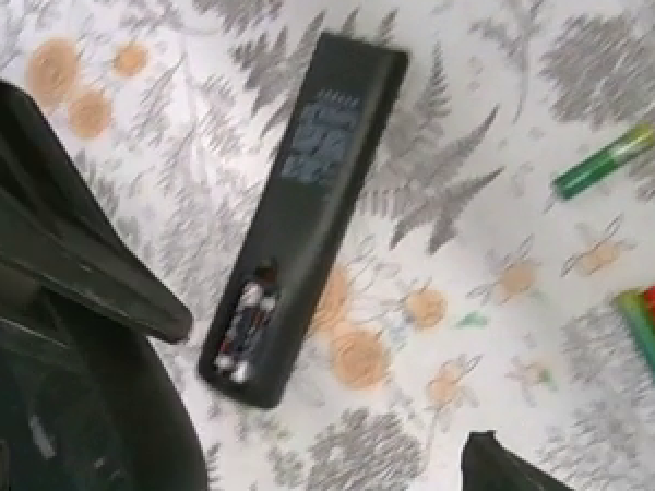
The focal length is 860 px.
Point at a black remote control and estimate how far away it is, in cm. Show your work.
Position in the image: (352, 81)
Opposite edges: (234, 396), (366, 45)
Size in the image = √((366 - 234)² + (396 - 45)²) = 375 px
Actual size ≈ 17.6 cm
Distance = focal length × actual size / size in the image = 860 × 17.6 / 375 = 40.4 cm
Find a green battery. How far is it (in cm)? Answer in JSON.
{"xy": [642, 136], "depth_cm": 34.8}
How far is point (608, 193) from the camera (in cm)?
36.1
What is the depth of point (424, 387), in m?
0.394
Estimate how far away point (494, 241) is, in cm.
38.2
